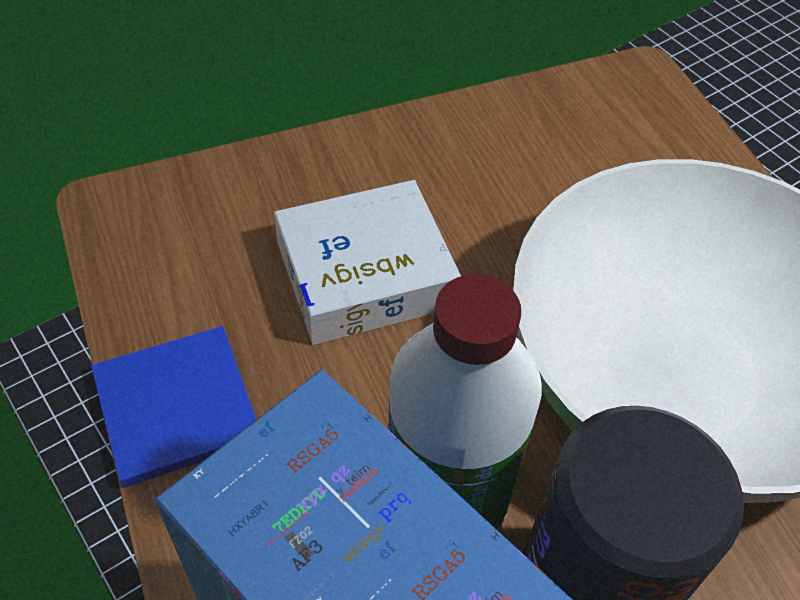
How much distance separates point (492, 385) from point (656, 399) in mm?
182

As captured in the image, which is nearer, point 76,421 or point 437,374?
point 437,374

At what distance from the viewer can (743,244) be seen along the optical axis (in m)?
0.517

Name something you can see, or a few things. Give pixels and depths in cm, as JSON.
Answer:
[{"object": "box", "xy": [364, 260], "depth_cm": 50.0}, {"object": "bowl", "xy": [674, 307], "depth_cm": 51.7}]

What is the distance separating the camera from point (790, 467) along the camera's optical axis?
44.3 centimetres

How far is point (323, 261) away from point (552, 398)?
0.151m

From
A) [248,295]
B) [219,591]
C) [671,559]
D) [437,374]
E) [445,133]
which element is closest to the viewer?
[219,591]

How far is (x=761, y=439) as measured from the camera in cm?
46.7

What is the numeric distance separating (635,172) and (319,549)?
31.9 centimetres

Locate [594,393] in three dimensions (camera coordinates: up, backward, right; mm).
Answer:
(-48, -480, 101)

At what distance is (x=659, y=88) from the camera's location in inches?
24.99

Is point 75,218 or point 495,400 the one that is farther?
point 75,218

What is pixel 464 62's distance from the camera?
2.008 m

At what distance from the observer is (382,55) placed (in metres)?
2.013

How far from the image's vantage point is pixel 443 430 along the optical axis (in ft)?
1.115

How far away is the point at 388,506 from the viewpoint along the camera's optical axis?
0.266m

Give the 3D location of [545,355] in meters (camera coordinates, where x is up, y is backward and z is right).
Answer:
(-0.028, -0.472, 0.074)

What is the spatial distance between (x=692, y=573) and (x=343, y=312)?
0.765 feet
